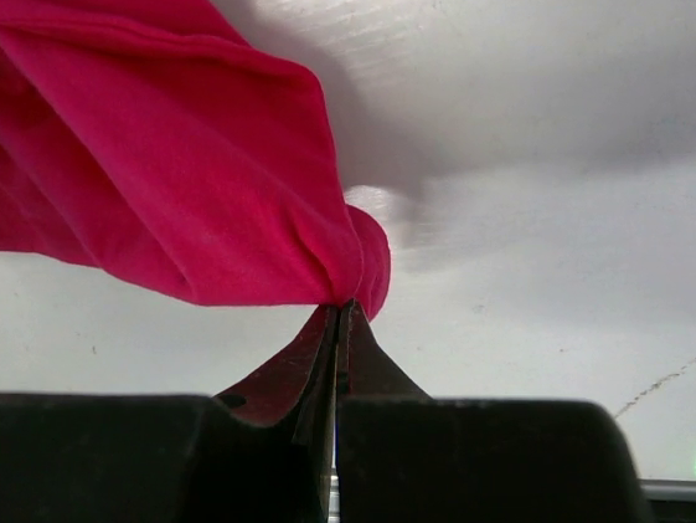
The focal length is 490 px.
* **measured depth of the surface at (20, 323) (centimeters):** 31.6
* **depth reading for the surface at (226, 283) (centimeters):** 18.0
* **farther object (the surface at (137, 503) | the surface at (47, 81)):** surface at (47, 81)
